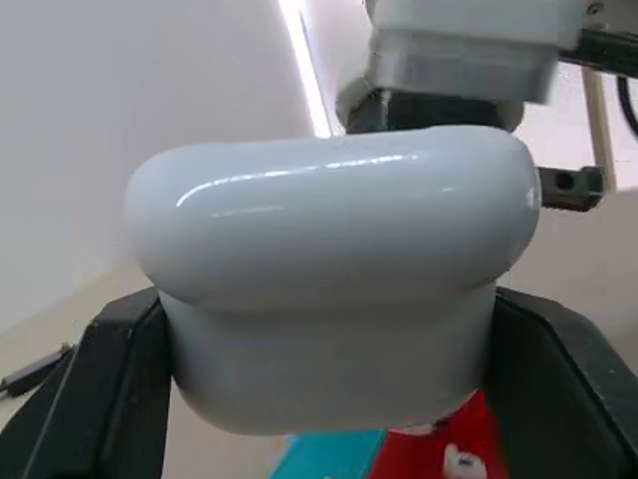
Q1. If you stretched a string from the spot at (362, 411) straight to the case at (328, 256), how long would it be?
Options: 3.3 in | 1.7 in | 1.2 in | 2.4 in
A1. 1.2 in

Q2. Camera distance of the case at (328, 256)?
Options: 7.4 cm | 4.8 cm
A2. 7.4 cm

